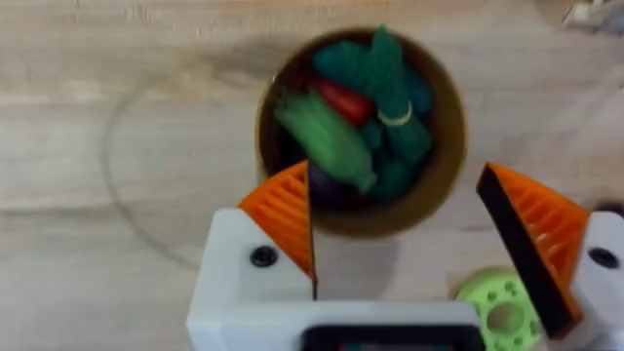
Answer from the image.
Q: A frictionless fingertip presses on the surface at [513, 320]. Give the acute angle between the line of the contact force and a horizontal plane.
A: 49 degrees.
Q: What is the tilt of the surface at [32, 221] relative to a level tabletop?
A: 0 degrees.
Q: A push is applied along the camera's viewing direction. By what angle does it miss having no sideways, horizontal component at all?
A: 4 degrees.
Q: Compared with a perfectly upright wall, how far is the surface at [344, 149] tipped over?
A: 71 degrees.
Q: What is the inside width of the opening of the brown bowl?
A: 13.2 cm.
